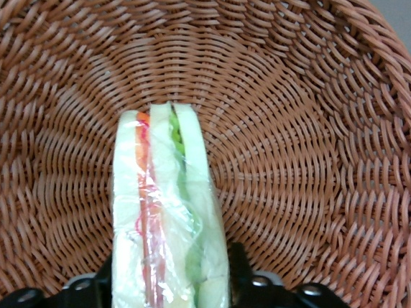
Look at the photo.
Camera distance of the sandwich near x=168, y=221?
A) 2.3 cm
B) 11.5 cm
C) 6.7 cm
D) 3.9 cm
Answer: B) 11.5 cm
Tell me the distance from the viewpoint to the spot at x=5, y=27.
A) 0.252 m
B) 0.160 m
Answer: B) 0.160 m
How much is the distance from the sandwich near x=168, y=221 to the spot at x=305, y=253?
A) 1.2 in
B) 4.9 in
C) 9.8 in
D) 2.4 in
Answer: B) 4.9 in
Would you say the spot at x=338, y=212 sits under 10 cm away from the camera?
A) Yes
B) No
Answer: B) No
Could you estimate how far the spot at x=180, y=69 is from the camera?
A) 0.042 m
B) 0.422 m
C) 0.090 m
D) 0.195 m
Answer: D) 0.195 m
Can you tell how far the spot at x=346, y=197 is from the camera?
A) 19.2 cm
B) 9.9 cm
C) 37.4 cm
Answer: A) 19.2 cm
